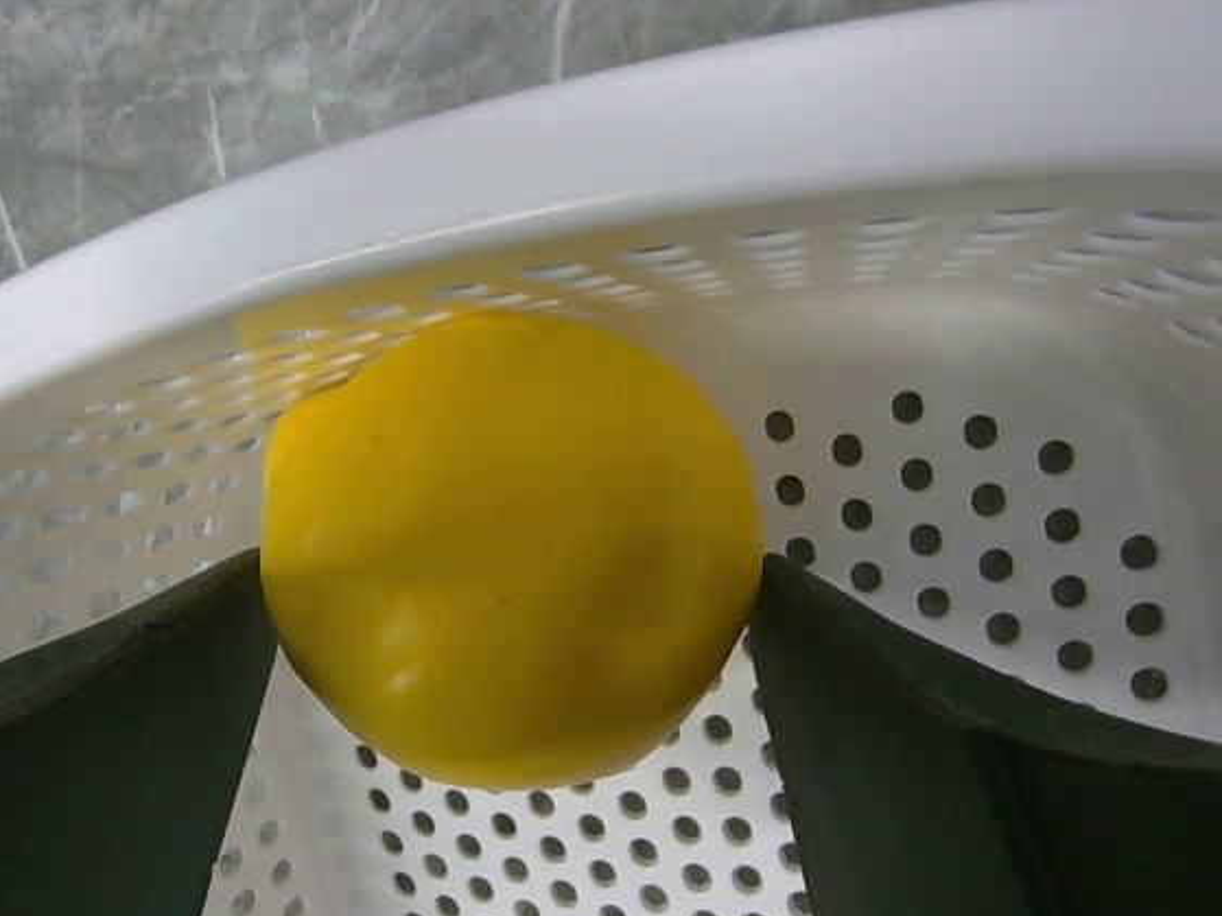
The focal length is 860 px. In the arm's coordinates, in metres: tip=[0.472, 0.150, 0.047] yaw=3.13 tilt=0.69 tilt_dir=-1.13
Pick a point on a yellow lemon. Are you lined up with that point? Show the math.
Yellow lemon: at (510, 558)
Where the gripper would land, going straight down: (508, 571)
Offset right in the picture ≈ 0.014 m
Offset up in the picture ≈ 0.015 m
Picture right, in the arm's axes = (cos(yaw), sin(yaw)) = (cos(3.13), sin(3.13)) = (-1.000, 0.012)
Picture up, in the arm's axes = (-sin(yaw), cos(yaw)) = (-0.012, -1.000)
Move = offset right · picture right + offset up · picture up = 0.014 · (-1.000, 0.012) + 0.015 · (-0.012, -1.000) = (-0.014, -0.015) m
New position = tip + move = (0.472, 0.150) + (-0.014, -0.015) = (0.458, 0.135) m
Length of the move = √((-0.014)² + (-0.015)²) = 0.021 m
Lined up (within 0.02 m)? 0.021 ≥ 0.02, so no
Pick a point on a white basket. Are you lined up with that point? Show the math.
White basket: at (927, 344)
Where the gripper would land, going straight down: (508, 571)
Offset right in the picture ≈ 0.065 m
Offset up in the picture ≈ 0.040 m
Picture right, in the arm's axes = (cos(yaw), sin(yaw)) = (cos(3.13), sin(3.13)) = (-1.000, 0.012)
Picture up, in the arm's axes = (-sin(yaw), cos(yaw)) = (-0.012, -1.000)
Move = offset right · picture right + offset up · picture up = 0.065 · (-1.000, 0.012) + 0.040 · (-0.012, -1.000) = (-0.065, -0.039) m
New position = tip + move = (0.472, 0.150) + (-0.065, -0.039) = (0.407, 0.111) m
Length of the move = √((-0.065)² + (-0.039)²) = 0.076 m
Lined up (within 0.02 m)? 0.076 ≥ 0.02, so no
